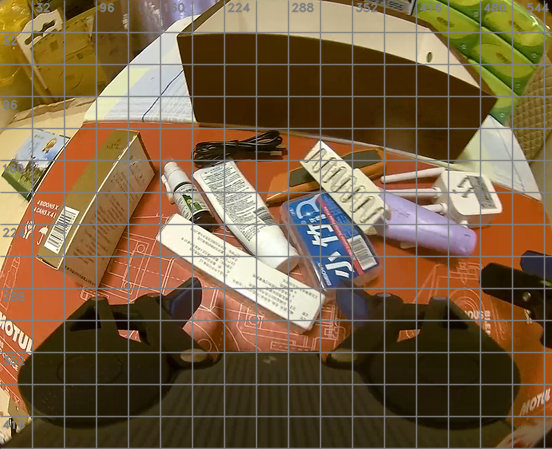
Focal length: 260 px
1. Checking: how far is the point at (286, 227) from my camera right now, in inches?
8.0 inches
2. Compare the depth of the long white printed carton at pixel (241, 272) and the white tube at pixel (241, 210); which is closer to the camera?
The long white printed carton
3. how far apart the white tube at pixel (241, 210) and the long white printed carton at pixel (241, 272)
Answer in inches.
2.7 inches
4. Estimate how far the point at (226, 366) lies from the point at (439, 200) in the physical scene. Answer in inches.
10.5 inches
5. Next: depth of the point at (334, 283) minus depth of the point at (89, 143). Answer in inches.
-4.4 inches
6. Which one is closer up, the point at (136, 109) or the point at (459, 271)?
The point at (459, 271)
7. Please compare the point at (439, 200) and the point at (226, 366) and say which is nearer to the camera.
The point at (226, 366)
